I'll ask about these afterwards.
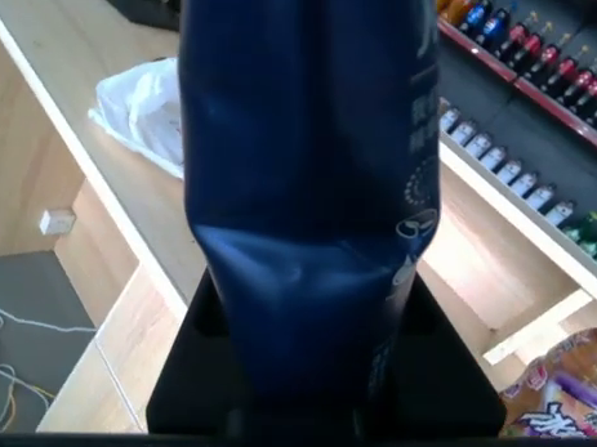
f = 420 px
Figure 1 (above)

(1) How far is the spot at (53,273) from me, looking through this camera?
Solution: Looks like 1.43 m.
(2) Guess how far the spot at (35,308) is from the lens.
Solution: It's roughly 1.31 m from the lens.
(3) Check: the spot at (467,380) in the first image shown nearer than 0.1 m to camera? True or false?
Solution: True.
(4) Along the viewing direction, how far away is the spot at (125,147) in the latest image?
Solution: About 0.45 m from the camera.
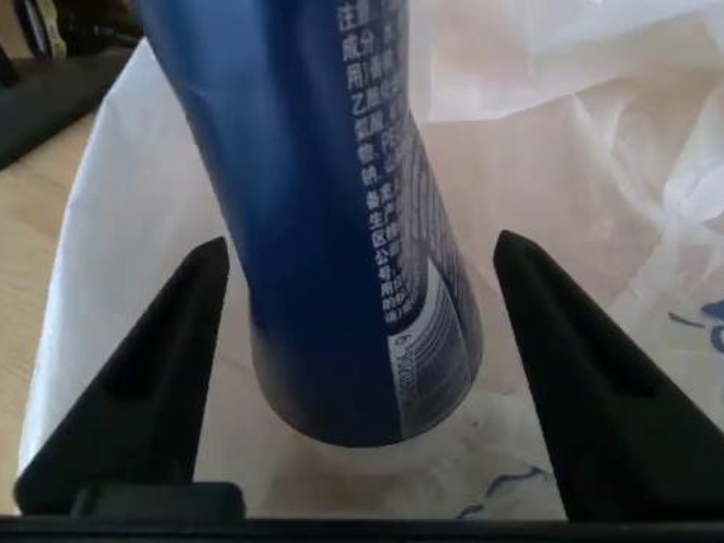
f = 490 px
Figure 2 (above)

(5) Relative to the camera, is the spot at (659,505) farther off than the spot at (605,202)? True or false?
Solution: False.
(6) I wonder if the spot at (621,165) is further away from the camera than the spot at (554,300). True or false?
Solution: True.
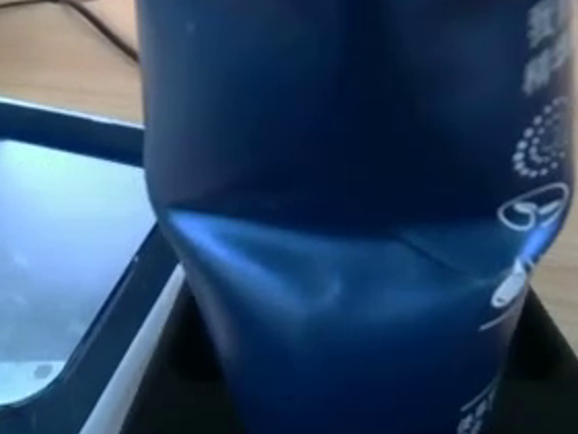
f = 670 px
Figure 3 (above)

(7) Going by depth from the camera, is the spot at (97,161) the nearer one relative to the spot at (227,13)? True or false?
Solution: False.
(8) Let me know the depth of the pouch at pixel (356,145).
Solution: Maybe 0.05 m.
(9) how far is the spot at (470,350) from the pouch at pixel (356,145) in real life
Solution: Roughly 0.02 m in a straight line.
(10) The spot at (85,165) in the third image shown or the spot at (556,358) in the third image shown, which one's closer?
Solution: It looks like the spot at (556,358) in the third image shown is nearer.
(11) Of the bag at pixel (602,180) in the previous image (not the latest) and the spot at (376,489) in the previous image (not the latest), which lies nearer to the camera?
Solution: The closer one is the spot at (376,489) in the previous image (not the latest).
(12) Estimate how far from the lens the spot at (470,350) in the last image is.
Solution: It's 0.06 m away.
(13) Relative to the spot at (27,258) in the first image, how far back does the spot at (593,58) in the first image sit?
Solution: Around 0.39 m, I think.
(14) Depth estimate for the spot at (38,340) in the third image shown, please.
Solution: It's about 0.14 m away.
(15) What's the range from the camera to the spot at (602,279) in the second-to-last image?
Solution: Roughly 0.18 m from the viewpoint.
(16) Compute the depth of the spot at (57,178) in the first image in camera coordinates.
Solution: About 1.26 m from the camera.
